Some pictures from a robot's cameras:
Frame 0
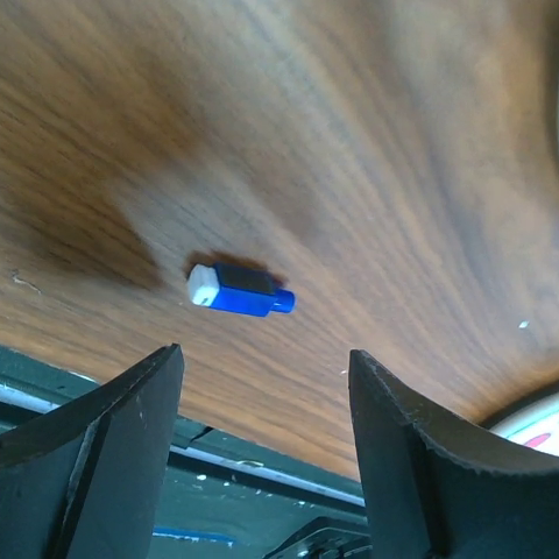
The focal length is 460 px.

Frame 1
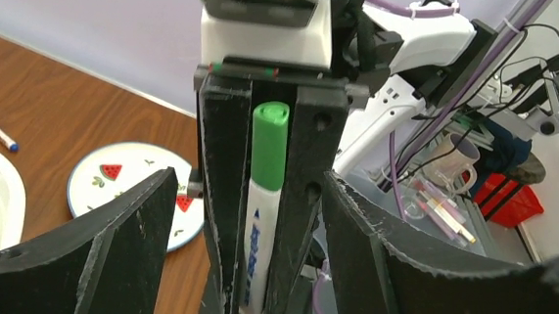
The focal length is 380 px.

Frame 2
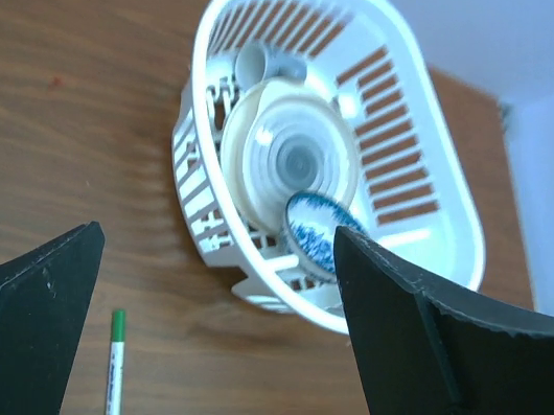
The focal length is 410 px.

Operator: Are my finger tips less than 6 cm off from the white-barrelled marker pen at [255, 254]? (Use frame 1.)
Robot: Yep.
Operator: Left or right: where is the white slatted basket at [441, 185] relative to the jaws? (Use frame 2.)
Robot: Right.
